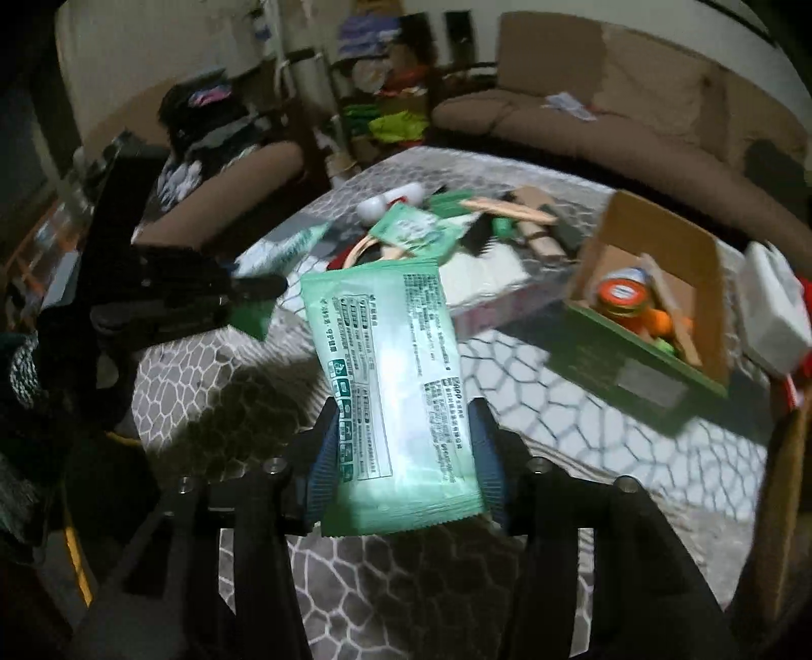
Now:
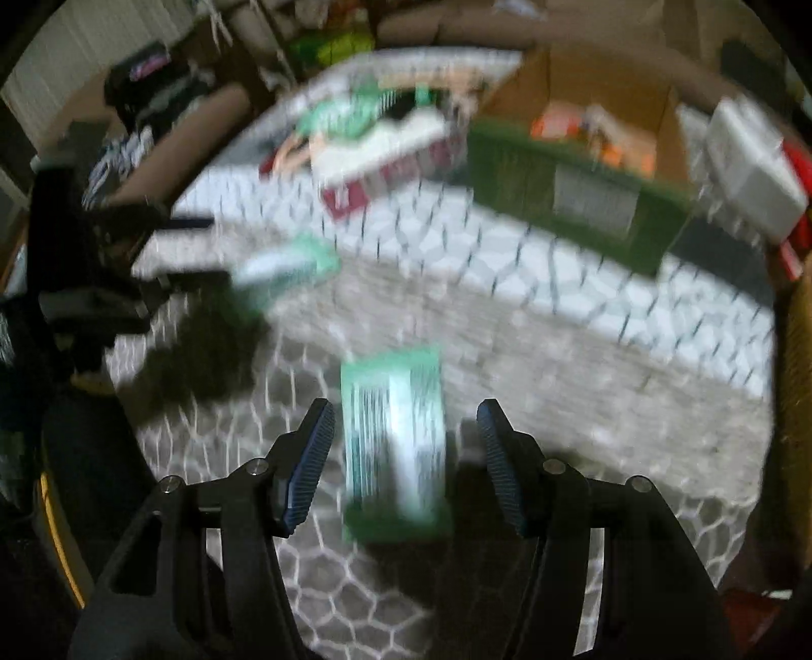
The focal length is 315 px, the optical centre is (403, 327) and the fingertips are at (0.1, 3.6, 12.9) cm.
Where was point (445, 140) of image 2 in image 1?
[525, 289]
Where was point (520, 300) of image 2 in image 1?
[576, 457]
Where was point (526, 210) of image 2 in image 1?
[591, 380]
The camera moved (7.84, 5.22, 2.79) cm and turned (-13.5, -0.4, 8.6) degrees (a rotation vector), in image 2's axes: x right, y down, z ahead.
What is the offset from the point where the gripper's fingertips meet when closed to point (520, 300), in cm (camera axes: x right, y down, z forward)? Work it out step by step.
Match in image 1: (576, 457)
Lens distortion: too large to triangulate
Depth by eye ~ 21.3 cm
Right of the camera ~ 8.4 cm
Down from the camera ~ -1.9 cm
Offset = (right, down, depth) - fingertips = (8.4, -1.9, 21.3) - (0.1, 3.6, 12.9) = (8.3, -5.5, 8.4) cm
Between the fingers? no
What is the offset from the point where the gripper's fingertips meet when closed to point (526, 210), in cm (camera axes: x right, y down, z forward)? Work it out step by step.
Match in image 1: (591, 380)
Lens distortion: too large to triangulate
Depth by eye ~ 21.8 cm
Right of the camera ~ 9.5 cm
Down from the camera ~ -9.0 cm
Offset = (right, down, depth) - fingertips = (9.5, -9.0, 21.8) - (0.1, 3.6, 12.9) = (9.4, -12.6, 8.9) cm
Between the fingers? no
